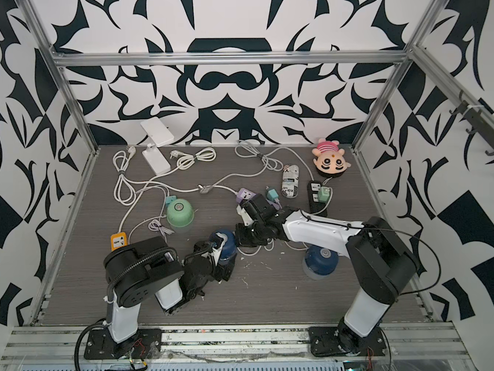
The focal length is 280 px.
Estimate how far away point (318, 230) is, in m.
0.575
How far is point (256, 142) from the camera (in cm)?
124.9
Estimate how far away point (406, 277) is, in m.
0.483
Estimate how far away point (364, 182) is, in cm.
113.0
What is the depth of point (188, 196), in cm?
106.0
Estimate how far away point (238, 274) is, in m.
0.878
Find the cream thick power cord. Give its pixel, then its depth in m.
(205, 189), 1.049 m
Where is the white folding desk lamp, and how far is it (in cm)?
(159, 136), 91.0 cm
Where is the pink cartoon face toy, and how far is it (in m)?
(329, 160), 1.065 m
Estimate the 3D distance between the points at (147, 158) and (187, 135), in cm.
20.3
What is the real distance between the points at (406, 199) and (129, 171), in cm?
103.2
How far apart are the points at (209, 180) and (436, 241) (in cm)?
72.2
